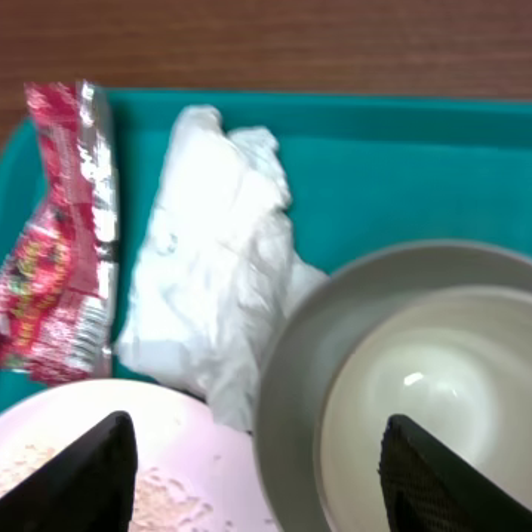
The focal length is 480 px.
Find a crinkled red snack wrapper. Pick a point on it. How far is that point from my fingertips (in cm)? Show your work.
Where the fingertips would meet: at (255, 439), depth ≈ 9.5 cm
Crinkled red snack wrapper: at (39, 334), depth ≈ 21.7 cm
Ahead = object depth - fingertip depth = 21.7 - 9.5 = 12.2 cm
Right of the fingertips ≈ -9.8 cm
Down from the fingertips ≈ -0.3 cm
Straight-line distance = √(ahead² + right² + down²) = √(12.2² + (-9.8)² + (-0.3)²) = 15.7 cm
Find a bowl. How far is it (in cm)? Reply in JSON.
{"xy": [486, 362], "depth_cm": 16.7}
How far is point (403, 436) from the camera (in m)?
0.082
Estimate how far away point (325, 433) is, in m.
0.168
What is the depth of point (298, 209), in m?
0.211
